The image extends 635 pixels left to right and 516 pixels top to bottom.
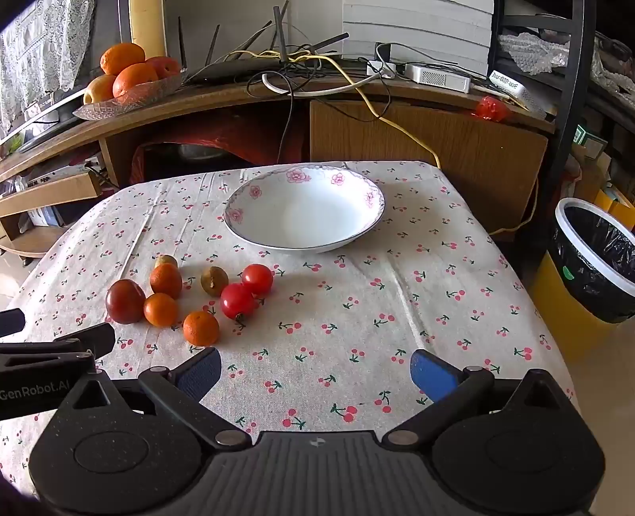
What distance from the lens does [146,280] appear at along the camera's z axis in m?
0.28

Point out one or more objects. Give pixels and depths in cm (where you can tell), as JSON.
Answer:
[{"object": "black liner", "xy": [581, 280]}, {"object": "dark red plum", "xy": [125, 301], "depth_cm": 22.5}]

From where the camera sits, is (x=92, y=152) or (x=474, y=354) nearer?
(x=474, y=354)

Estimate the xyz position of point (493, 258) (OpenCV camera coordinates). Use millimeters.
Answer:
(196, -23, 291)

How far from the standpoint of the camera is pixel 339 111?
378 millimetres

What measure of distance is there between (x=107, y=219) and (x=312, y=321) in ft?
1.24

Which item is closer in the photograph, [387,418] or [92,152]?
[387,418]

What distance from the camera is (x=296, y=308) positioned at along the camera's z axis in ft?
0.85

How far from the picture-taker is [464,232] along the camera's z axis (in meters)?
0.33

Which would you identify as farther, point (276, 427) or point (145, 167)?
point (145, 167)

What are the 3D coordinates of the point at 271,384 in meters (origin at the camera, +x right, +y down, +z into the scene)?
(-0.036, 0.079, 0.209)

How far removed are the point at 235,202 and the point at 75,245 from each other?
27.2cm

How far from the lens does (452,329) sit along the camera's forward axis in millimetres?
234

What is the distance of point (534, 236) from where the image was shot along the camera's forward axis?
0.55 meters

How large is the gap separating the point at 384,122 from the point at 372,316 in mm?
329

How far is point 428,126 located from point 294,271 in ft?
1.08

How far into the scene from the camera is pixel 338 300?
0.868ft

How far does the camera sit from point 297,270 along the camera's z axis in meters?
0.29
